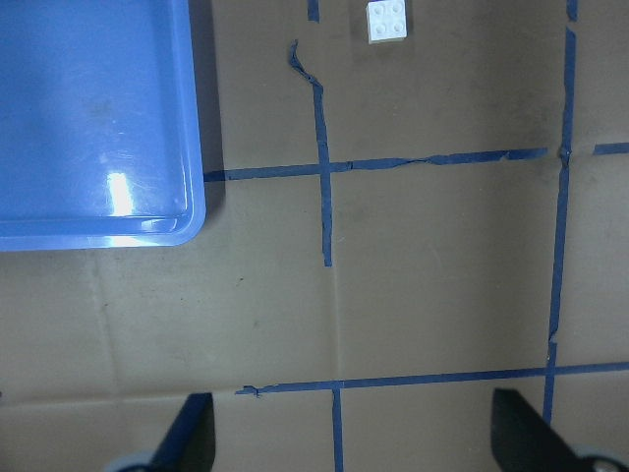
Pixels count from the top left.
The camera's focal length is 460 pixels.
From the camera, how far is the blue tray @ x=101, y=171 (millimeters)?
Answer: ~452 millimeters
Is the blue tray on the left or right of the gripper as seen in the photo?
Answer: Left
In the gripper frame, how far must I translate up or down so I'm aligned with the blue tray (millimeters)?
Answer: Up by 89 millimeters
